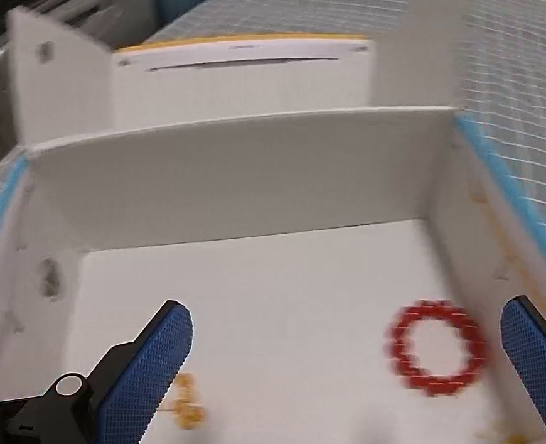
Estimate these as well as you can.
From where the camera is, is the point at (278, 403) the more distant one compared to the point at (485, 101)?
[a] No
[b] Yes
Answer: [a] No
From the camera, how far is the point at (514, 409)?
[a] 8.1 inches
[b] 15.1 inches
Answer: [a] 8.1 inches
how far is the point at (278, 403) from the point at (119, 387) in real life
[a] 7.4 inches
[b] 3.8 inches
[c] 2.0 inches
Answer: [a] 7.4 inches
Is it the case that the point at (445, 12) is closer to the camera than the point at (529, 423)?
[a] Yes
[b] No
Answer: [b] No
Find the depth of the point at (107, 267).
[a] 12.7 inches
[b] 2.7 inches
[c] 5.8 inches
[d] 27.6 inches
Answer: [a] 12.7 inches
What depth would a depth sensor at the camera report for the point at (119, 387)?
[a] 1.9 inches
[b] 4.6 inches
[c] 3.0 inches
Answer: [c] 3.0 inches
